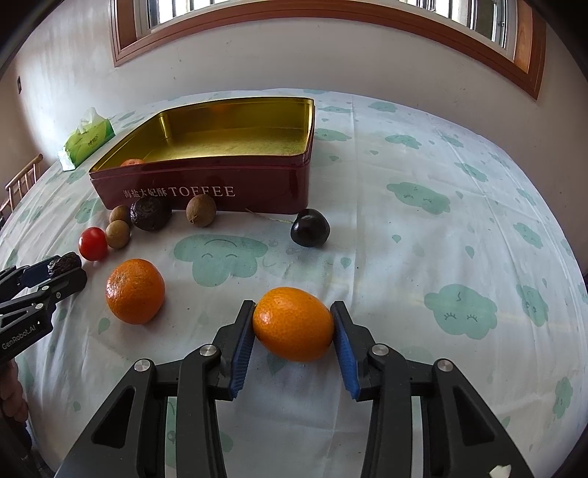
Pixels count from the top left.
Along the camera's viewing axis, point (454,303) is 128 mm out.
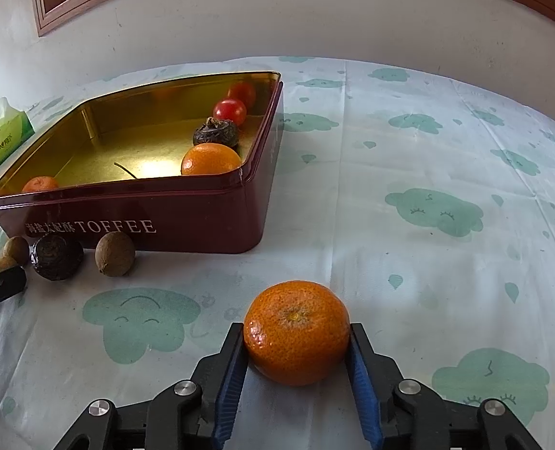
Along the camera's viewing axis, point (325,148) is 238 mm out.
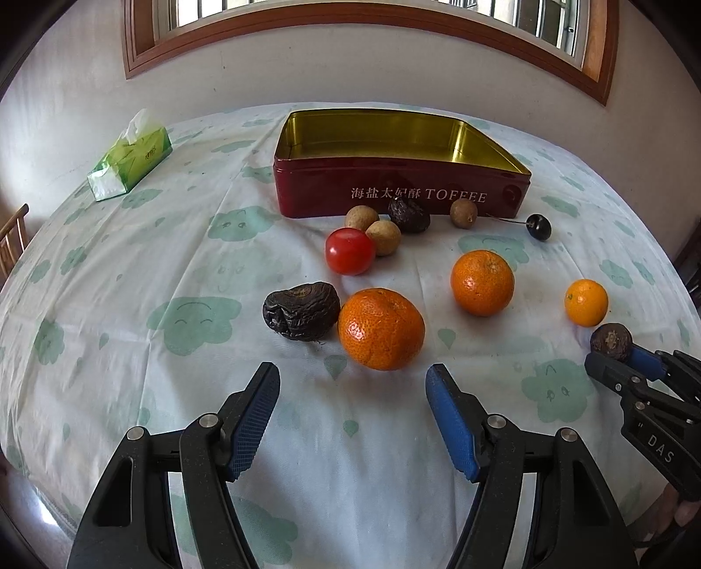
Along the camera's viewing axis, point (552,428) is 109 mm out.
